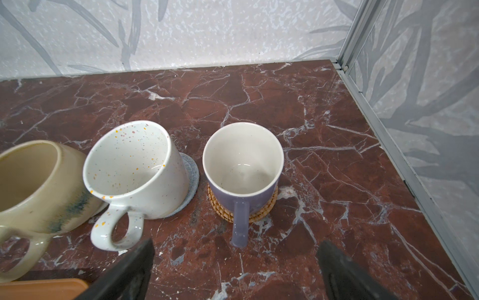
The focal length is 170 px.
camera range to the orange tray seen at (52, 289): 19.9cm
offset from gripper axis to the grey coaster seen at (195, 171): 5.8cm left and 6.2cm down
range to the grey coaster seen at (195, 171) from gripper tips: 18.8cm
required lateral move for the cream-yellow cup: left
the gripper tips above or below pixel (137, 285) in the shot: above
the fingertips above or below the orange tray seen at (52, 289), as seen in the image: above
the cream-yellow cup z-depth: 17.2cm
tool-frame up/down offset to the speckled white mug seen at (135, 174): 5.2cm down
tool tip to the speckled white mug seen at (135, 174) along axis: 14.7cm
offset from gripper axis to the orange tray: 21.2cm left and 13.8cm down
